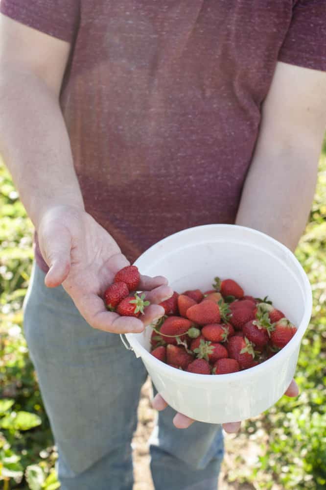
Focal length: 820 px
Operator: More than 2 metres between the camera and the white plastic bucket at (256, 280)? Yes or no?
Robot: No
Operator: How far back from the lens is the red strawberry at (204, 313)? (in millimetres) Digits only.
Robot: 941
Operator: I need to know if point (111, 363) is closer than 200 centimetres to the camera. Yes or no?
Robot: Yes
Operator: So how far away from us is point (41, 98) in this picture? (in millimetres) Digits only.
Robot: 950
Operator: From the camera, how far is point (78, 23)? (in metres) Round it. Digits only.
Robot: 0.95
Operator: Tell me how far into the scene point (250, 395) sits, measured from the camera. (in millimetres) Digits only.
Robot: 873
